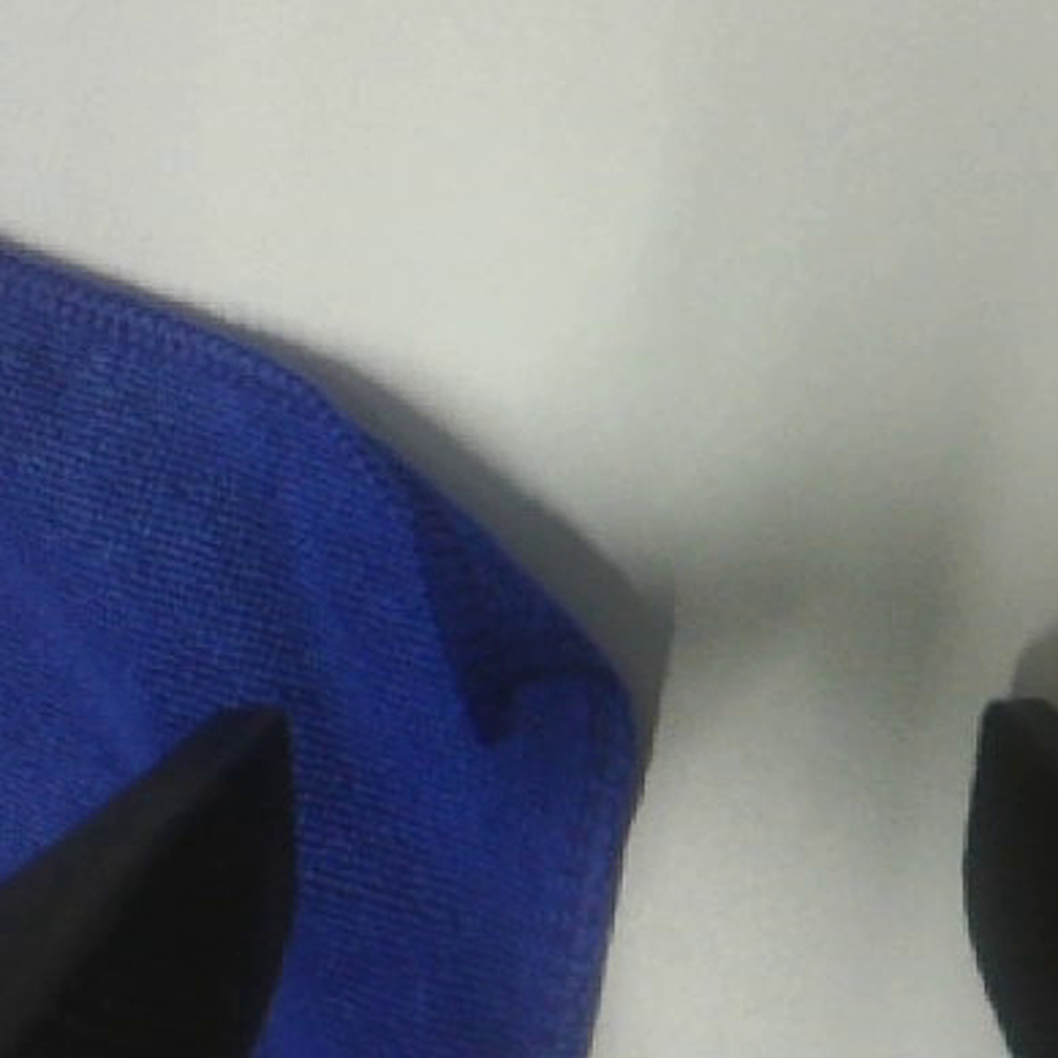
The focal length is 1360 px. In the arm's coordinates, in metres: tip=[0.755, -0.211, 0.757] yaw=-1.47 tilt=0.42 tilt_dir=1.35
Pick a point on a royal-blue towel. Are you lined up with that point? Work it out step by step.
Royal-blue towel: pixel (66, 526)
Spot straight below the gripper: (708, 714)
Offset right in the picture ≈ -0.076 m
Offset up in the picture ≈ 0.012 m
Picture right, in the arm's axes = (cos(yaw), sin(yaw)) = (cos(-1.47), sin(-1.47)) = (0.101, -0.995)
Picture up, in the arm's axes = (-sin(yaw), cos(yaw)) = (0.995, 0.101)
Move = offset right * picture right + offset up * picture up = -0.076 * (0.101, -0.995) + 0.012 * (0.995, 0.101) = (0.004, 0.077) m
Goal = tip + move = (0.755, -0.211) + (0.004, 0.077) = (0.759, -0.134) m
Length of the move = sqrt(0.004^2 + 0.077^2) = 0.077 m
Lined up (within 0.02 m)? 0.077 >= 0.02, so no
